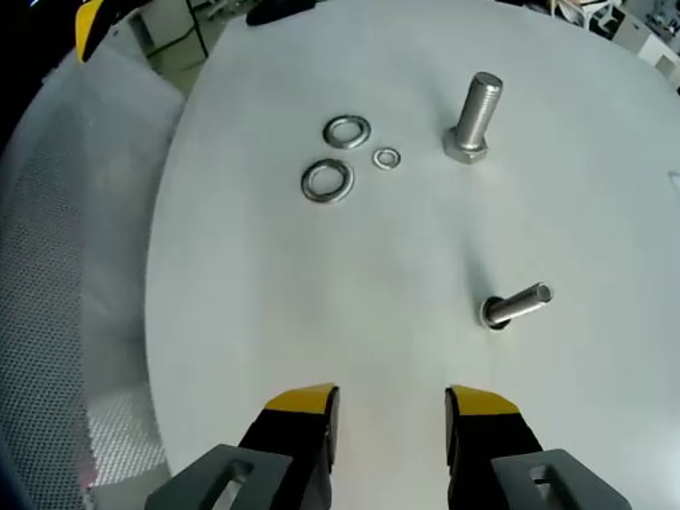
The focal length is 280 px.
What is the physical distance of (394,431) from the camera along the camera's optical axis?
0.419 feet

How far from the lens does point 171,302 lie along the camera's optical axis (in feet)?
0.562

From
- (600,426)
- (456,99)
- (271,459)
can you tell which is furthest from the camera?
(456,99)

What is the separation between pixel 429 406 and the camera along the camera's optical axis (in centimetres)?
13.0

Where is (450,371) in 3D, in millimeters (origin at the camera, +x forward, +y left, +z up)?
(135, -58, -63)

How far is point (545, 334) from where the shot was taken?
0.133m

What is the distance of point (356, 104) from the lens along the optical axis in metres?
0.212

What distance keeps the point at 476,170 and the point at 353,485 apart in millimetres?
217

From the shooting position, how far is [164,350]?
6.29 inches

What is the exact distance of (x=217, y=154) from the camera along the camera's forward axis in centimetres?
21.2

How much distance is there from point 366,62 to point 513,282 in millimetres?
244

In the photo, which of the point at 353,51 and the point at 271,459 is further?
the point at 353,51

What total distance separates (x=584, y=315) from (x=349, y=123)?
0.726 ft

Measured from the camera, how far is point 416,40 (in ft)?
0.822

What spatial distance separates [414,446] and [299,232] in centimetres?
14.2

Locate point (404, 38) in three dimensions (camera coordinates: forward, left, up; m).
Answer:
(0.255, -0.063, 0.256)

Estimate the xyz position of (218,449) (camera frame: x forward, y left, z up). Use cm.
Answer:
(6.2, 3.8, -5.5)

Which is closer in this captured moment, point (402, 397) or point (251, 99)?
point (402, 397)

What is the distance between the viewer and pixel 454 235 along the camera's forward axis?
0.162 m

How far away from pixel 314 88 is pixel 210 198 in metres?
0.133

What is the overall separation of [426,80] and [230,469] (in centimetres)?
29.3

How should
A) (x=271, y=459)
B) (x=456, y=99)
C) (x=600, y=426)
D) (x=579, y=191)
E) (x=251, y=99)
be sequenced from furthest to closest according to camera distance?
(x=251, y=99) > (x=456, y=99) > (x=579, y=191) > (x=600, y=426) > (x=271, y=459)

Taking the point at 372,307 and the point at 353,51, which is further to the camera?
the point at 353,51
